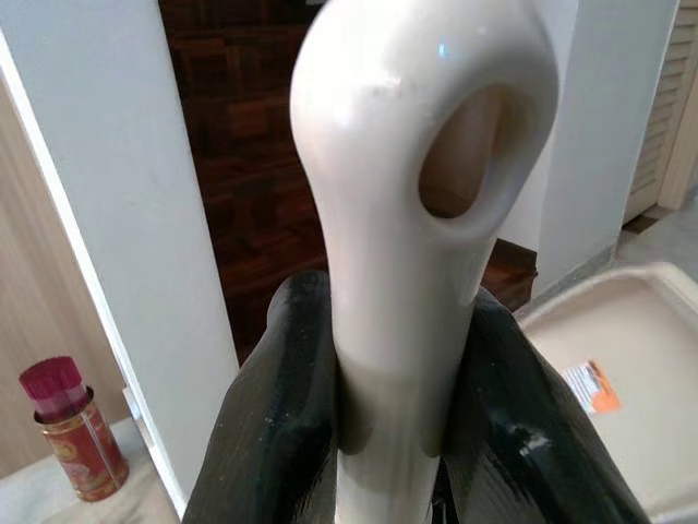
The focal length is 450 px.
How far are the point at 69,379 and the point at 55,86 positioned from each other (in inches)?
23.74

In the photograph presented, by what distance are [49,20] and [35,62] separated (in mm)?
42

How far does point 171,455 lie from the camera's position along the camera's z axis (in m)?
0.691

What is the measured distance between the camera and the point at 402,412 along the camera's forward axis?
2.68 inches

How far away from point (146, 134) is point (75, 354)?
693mm

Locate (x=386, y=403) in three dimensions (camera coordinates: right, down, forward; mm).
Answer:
(5, 21, 67)

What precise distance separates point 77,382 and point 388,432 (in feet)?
3.134

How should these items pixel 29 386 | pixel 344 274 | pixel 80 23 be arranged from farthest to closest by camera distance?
1. pixel 29 386
2. pixel 80 23
3. pixel 344 274

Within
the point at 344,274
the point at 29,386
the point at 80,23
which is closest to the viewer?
the point at 344,274

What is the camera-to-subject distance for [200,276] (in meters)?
0.611

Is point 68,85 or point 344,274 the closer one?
point 344,274

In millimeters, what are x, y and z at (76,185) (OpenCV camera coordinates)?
(-299, -83, 482)

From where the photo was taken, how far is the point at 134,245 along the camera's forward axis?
54.3 cm

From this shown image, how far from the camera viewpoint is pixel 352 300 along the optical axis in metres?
0.061

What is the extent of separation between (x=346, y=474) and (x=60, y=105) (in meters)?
0.510

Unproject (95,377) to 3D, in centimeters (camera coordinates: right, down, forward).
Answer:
(-59.0, 26.7, 101.9)

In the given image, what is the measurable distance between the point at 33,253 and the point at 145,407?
1.485 ft

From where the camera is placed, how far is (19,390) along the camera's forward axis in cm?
93.2

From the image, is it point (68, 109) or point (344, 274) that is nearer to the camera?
point (344, 274)

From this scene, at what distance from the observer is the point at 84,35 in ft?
1.444

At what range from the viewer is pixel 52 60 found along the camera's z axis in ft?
1.419

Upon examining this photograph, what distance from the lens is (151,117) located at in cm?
50.2

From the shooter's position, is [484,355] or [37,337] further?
[37,337]
